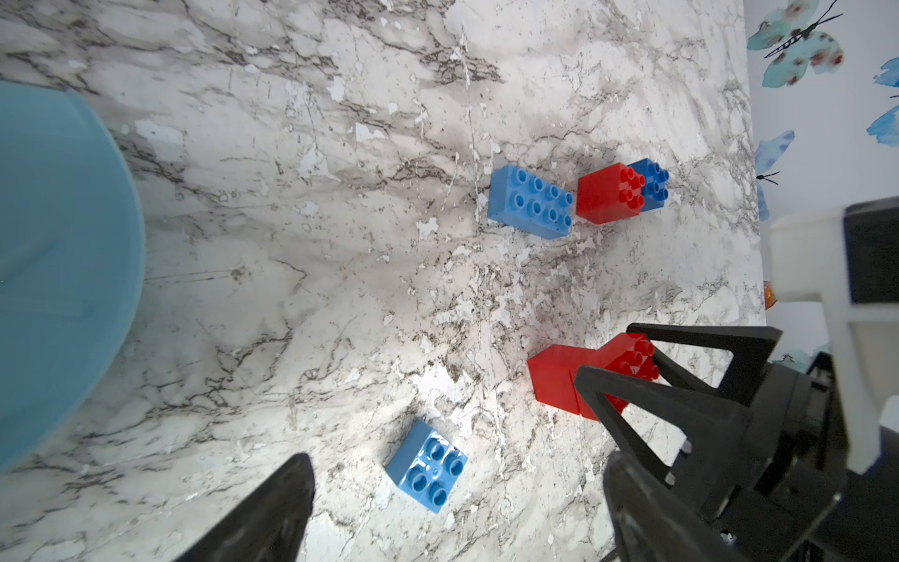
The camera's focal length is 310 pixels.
From the viewpoint of this photo, the red square brick at pixel <610, 193> is 251 mm away.
To reach the red square brick at pixel <610, 193>, the hand has to go right.
